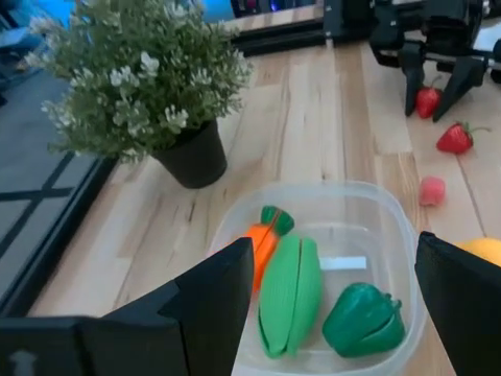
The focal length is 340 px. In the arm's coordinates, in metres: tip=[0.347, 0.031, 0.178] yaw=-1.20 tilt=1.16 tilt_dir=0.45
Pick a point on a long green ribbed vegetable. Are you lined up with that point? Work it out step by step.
Long green ribbed vegetable: at (289, 296)
Spot straight below the gripper: below the picture
Gap right in the picture ~ -0.042 m
Gap up in the picture ~ 0.059 m
Picture right, in the arm's axes = (cos(yaw), sin(yaw)) = (cos(-1.20), sin(-1.20)) = (0.362, -0.932)
Picture up, in the arm's axes = (-sin(yaw), cos(yaw)) = (0.932, 0.362)
Move = gap right * picture right + gap up * picture up = -0.042 * (0.362, -0.932) + 0.059 * (0.932, 0.362) = (0.040, 0.061) m
Goal = tip + move = (0.347, 0.031) + (0.040, 0.061) = (0.387, 0.092) m
Length of the move = sqrt(0.040**2 + 0.061**2) = 0.073 m
Lined up (within 0.02 m)? 0.073 >= 0.02, so no
